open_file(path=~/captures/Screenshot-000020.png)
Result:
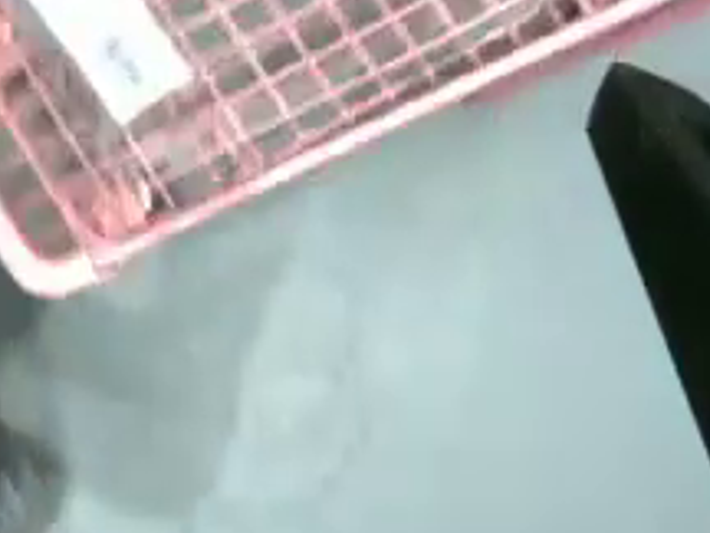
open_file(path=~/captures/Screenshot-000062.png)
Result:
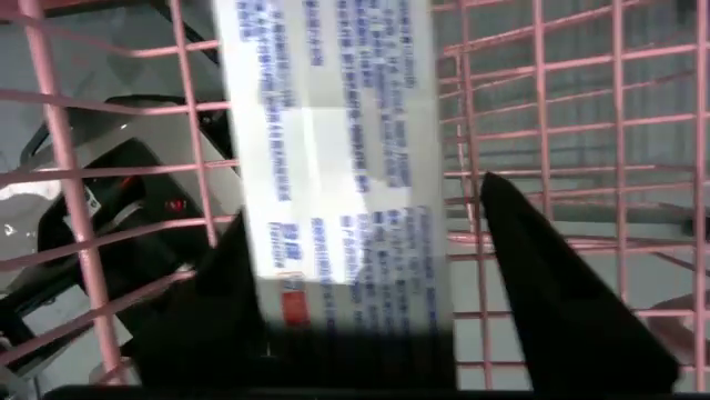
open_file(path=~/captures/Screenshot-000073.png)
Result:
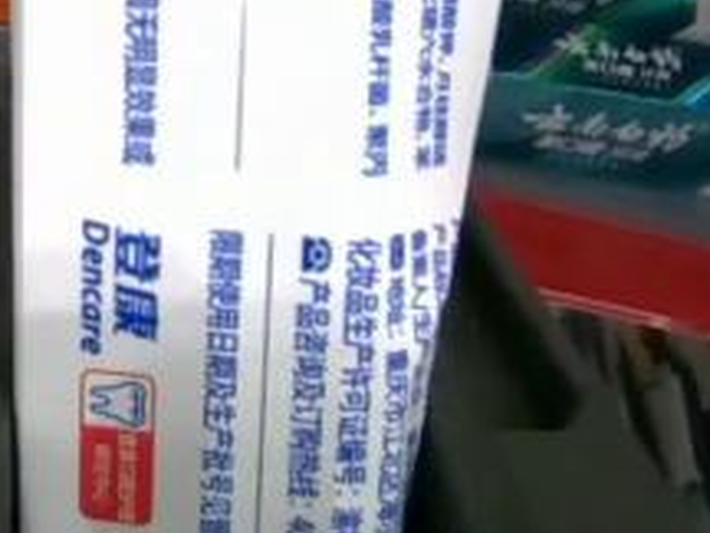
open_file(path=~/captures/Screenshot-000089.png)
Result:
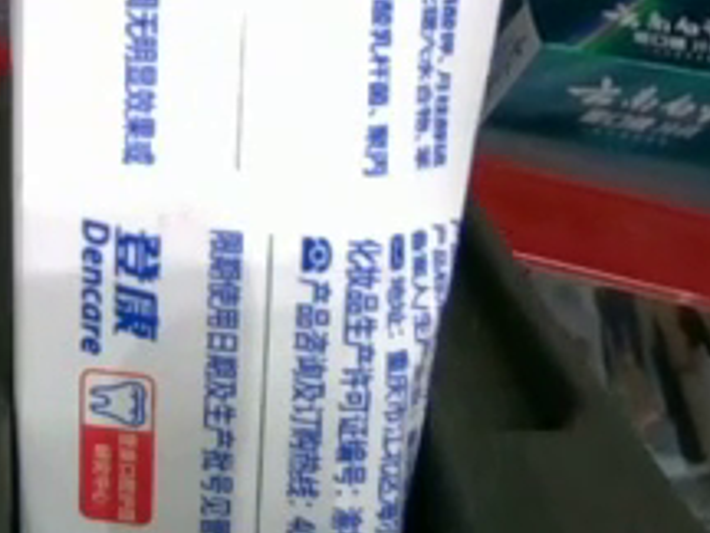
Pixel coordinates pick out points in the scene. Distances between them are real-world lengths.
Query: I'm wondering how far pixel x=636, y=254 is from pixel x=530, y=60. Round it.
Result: 0.10 m
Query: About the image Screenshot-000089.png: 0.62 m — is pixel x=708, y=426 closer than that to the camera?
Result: no
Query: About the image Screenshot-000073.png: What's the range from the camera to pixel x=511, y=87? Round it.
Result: 0.43 m
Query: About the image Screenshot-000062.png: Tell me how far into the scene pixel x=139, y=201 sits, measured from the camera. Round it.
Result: 0.67 m
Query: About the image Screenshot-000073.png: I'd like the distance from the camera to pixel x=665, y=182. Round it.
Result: 0.48 m
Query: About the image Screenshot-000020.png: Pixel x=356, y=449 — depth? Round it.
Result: 1.17 m
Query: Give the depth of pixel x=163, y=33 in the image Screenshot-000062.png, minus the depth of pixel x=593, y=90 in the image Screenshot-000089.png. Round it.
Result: 0.37 m
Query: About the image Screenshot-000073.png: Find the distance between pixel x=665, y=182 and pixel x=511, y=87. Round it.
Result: 0.09 m
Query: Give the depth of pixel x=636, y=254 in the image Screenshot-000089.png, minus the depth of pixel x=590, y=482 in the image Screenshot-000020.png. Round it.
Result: -0.76 m
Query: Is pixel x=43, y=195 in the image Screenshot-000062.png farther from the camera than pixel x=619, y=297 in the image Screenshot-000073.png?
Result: yes
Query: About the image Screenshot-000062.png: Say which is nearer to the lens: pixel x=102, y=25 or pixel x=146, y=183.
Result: pixel x=146, y=183
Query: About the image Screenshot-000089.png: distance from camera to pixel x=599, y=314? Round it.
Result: 0.87 m
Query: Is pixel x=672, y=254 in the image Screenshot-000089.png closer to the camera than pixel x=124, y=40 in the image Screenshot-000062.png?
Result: yes
